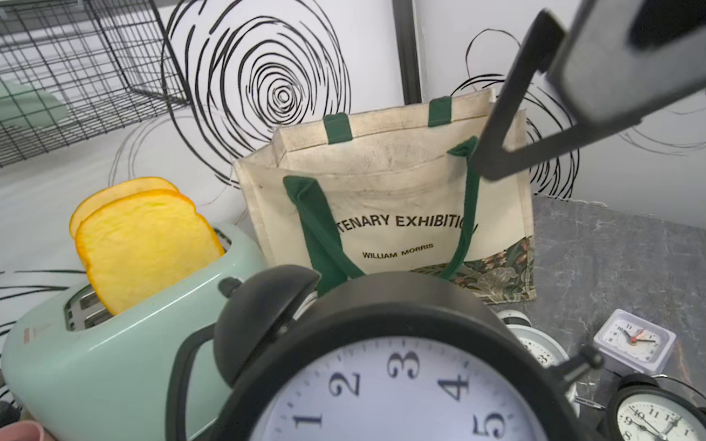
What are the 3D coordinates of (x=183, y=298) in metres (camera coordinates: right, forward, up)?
(-0.156, 0.361, -0.070)

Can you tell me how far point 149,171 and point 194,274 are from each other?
0.221 m

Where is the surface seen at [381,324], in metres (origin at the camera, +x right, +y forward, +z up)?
(0.006, 0.072, -0.020)

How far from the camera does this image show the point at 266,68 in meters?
0.602

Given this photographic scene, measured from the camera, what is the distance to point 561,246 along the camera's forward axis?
0.520 m

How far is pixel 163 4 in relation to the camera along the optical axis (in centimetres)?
49.3

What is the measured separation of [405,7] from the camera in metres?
0.738

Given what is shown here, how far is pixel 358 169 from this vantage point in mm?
564

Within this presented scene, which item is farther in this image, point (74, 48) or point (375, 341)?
point (74, 48)

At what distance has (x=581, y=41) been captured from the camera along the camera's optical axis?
2.72 inches

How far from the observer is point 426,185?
337 millimetres

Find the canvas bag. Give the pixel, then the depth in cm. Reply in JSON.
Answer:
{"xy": [391, 195], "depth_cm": 34.5}

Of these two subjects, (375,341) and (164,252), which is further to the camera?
(164,252)

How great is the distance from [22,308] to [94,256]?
0.665ft

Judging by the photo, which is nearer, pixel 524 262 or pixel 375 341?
pixel 375 341

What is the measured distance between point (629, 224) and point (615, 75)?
59.6cm

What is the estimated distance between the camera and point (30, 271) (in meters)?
0.468

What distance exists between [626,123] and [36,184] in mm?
561
